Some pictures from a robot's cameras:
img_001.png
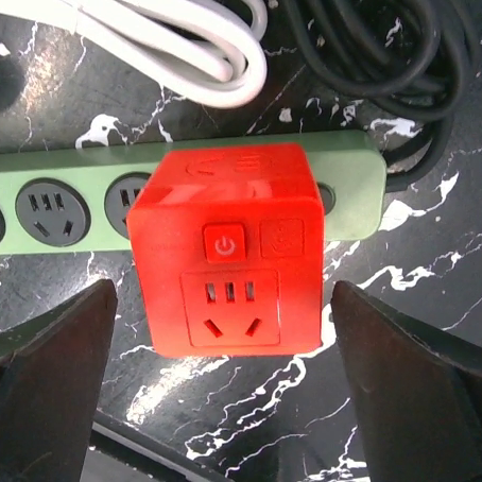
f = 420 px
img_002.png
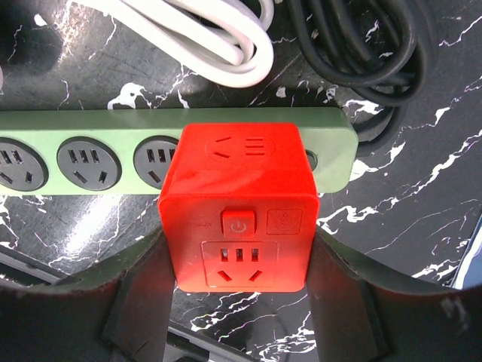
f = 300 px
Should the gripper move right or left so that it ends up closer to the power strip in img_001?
Right
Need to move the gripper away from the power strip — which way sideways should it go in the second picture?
Right
